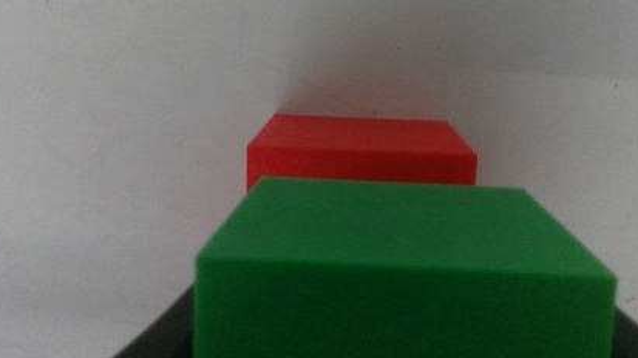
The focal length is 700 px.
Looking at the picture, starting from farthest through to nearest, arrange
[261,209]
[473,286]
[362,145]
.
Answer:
[362,145]
[261,209]
[473,286]

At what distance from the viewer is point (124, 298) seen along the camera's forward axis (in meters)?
0.203

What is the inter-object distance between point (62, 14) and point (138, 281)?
0.076 meters

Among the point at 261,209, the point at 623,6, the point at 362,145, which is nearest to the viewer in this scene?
the point at 261,209

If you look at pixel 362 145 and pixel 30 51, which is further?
pixel 30 51

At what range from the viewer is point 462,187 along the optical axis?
0.411ft

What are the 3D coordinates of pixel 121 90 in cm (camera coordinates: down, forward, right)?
(-2.4, 19.1, -5.4)

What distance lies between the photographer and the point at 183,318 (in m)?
0.099

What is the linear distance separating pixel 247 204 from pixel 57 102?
106 millimetres

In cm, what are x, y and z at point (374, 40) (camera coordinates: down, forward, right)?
(-3.7, 18.5, 1.5)

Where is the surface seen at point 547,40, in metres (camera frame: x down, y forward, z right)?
(-0.037, 0.184, 0.061)

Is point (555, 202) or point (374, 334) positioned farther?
point (555, 202)

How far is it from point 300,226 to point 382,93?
97 mm

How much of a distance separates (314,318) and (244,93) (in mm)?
113

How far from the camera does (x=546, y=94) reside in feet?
0.612

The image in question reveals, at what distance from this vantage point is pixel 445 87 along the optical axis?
18.7cm

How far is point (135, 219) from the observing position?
19.8 centimetres

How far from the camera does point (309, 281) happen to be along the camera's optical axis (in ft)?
0.278

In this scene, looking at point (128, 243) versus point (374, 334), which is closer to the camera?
point (374, 334)

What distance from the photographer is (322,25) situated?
185mm

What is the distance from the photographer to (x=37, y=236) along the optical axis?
0.657 feet
